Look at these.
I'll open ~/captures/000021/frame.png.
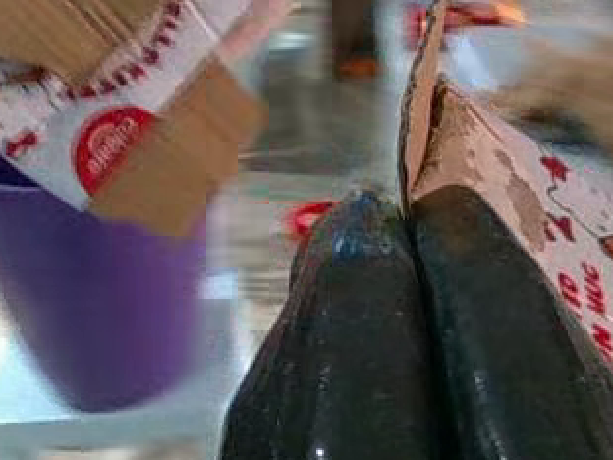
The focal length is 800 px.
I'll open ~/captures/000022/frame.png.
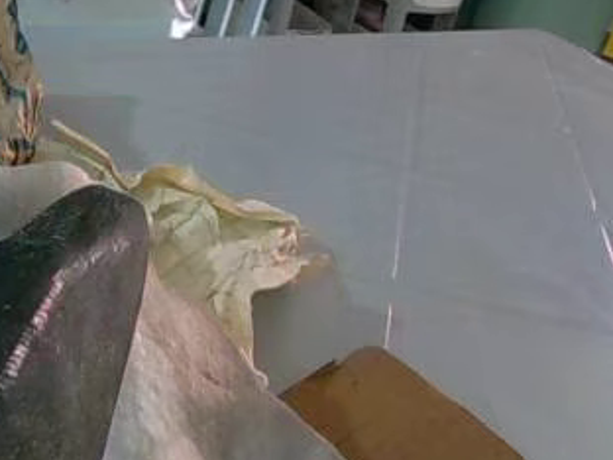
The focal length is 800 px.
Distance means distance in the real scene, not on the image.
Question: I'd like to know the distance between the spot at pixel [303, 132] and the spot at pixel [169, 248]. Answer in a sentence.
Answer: The direct distance between the spot at pixel [303, 132] and the spot at pixel [169, 248] works out to 6.7 inches.

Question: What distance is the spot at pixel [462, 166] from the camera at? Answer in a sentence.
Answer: From where the picture was taken, the spot at pixel [462, 166] is about 17.1 inches away.

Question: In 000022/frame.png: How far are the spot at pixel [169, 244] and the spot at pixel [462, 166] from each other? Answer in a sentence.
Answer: The spot at pixel [462, 166] lies at a distance from the spot at pixel [169, 244] of about 8.7 inches.

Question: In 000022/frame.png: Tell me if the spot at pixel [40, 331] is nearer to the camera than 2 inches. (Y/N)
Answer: N

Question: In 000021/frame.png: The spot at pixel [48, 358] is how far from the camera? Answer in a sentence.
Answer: Seen from the camera, the spot at pixel [48, 358] lies at a depth of 34.0 inches.

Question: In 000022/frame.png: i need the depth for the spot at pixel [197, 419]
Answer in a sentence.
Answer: Measured from the camera, the spot at pixel [197, 419] is 7.2 inches away.

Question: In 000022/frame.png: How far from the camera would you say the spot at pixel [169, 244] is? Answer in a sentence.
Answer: The z-distance from the camera to the spot at pixel [169, 244] is 10.1 inches.

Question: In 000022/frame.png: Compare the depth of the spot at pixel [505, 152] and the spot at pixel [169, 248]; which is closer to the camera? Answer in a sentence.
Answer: Out of the spot at pixel [505, 152] and the spot at pixel [169, 248], closest to the camera is the spot at pixel [169, 248].

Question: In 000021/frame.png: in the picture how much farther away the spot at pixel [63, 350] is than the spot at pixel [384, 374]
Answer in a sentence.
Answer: Along the depth axis, the spot at pixel [63, 350] lies beyond the spot at pixel [384, 374] by 31.2 inches.

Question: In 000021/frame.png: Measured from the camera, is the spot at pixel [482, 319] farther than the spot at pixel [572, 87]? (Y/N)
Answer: N

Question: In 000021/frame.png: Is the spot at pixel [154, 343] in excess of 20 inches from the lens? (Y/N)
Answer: Y

